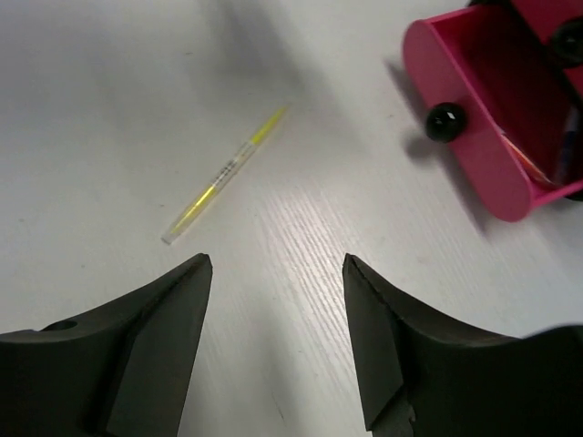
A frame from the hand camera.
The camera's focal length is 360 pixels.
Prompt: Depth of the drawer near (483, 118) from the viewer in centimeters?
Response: ~25.3 cm

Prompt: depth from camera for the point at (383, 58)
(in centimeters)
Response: ~32.9 cm

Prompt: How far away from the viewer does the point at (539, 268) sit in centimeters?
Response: ~27.9 cm

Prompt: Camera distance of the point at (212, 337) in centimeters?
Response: ~24.7 cm

